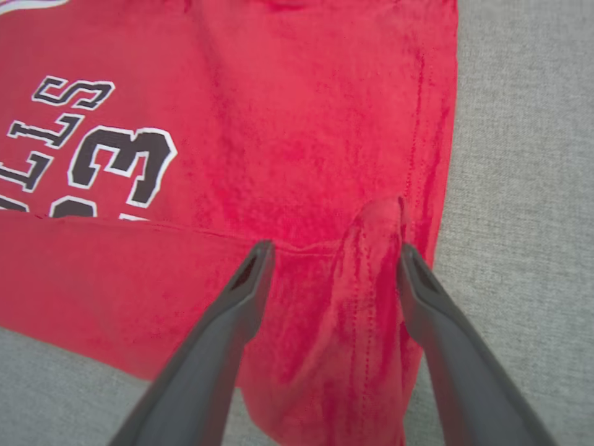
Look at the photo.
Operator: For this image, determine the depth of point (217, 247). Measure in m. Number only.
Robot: 0.148
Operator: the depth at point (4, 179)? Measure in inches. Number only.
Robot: 8.4
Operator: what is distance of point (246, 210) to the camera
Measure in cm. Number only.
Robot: 15.1
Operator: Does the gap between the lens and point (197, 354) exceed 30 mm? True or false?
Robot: true
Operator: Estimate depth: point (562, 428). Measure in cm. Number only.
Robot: 10.0
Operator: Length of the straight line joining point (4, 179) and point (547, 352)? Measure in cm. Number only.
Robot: 32.1
